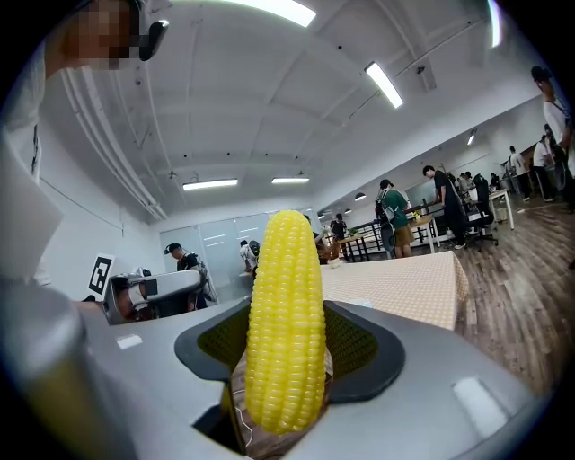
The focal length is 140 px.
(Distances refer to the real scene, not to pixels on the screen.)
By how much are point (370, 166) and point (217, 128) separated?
379.0 centimetres

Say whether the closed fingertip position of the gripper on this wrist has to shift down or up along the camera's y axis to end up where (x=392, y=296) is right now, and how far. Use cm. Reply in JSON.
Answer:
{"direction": "down", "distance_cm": 19.8}

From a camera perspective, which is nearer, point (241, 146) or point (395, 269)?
point (395, 269)

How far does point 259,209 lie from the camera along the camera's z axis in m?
4.193

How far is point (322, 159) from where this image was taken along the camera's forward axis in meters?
4.265

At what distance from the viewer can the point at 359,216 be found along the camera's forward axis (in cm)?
691.6

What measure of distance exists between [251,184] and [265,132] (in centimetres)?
185.2

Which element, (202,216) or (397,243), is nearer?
(397,243)

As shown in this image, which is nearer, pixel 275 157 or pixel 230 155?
pixel 230 155

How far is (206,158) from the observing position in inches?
106.92

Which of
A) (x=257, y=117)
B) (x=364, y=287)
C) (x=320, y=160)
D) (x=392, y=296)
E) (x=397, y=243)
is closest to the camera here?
(x=392, y=296)

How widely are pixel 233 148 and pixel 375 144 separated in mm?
3633

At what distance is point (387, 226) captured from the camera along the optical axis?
1824 mm

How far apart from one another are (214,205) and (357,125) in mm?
4513

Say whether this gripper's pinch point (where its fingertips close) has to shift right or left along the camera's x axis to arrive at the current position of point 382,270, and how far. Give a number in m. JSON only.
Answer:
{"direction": "right", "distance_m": 0.580}

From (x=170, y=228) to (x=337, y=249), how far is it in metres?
3.892

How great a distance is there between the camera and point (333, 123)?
9.177 feet

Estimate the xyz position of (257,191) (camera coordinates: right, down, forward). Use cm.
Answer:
(-98.9, -132.2, 427.9)

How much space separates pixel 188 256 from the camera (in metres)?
1.817

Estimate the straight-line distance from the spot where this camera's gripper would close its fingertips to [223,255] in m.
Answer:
3.748

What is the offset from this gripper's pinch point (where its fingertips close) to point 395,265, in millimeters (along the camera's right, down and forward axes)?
(671, 152, 588)

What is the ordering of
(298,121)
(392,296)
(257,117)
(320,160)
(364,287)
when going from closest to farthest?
(392,296)
(364,287)
(257,117)
(298,121)
(320,160)

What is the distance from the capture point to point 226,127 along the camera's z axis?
2172 mm

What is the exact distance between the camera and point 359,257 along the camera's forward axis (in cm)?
377.5

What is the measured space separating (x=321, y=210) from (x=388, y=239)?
3.660 metres

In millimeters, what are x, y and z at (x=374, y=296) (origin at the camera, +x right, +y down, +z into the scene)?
(361, 270, 480)

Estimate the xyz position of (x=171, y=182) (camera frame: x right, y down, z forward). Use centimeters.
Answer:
(-297.1, -126.2, 272.3)
